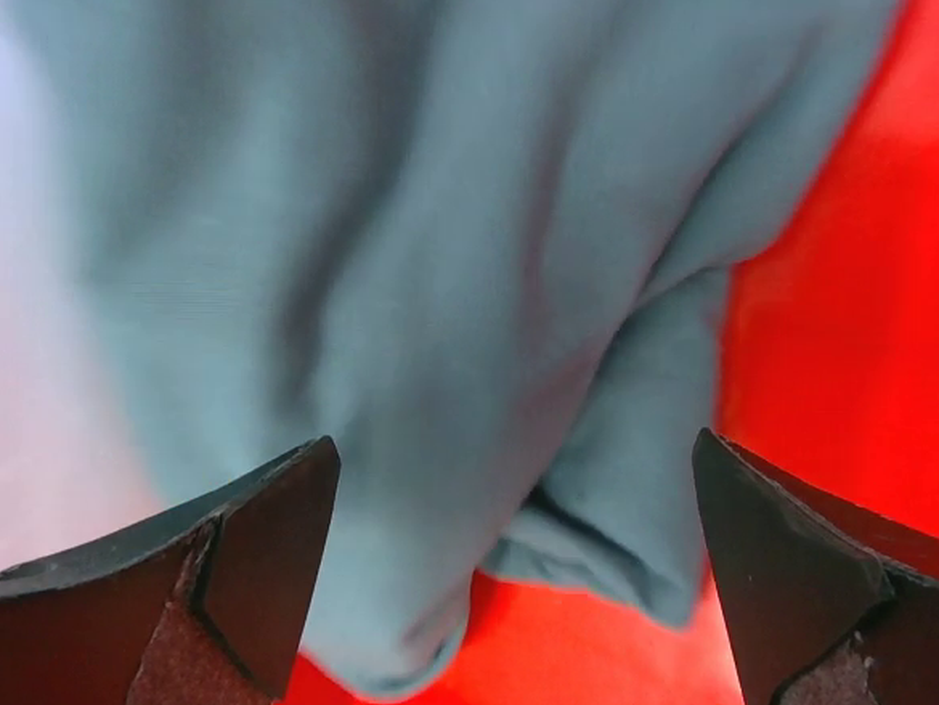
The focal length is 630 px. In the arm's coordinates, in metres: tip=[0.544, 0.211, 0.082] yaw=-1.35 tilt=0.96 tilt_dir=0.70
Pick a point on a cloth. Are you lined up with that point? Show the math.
Cloth: pixel (434, 225)
Going straight down, the gripper lands at: (549, 439)
Gap right in the picture: about -0.015 m
Gap up in the picture: about 0.053 m
Picture right, in the arm's axes = (cos(yaw), sin(yaw)) = (cos(-1.35), sin(-1.35)) = (0.219, -0.976)
Picture up, in the arm's axes = (-sin(yaw), cos(yaw)) = (0.976, 0.219)
Move = gap right * picture right + gap up * picture up = -0.015 * (0.219, -0.976) + 0.053 * (0.976, 0.219) = (0.048, 0.026) m
Goal = tip + move = (0.544, 0.211) + (0.048, 0.026) = (0.592, 0.237) m
Length of the move = sqrt(0.048^2 + 0.026^2) = 0.055 m
Lined up (within 0.02 m)? 0.055 >= 0.02, so no
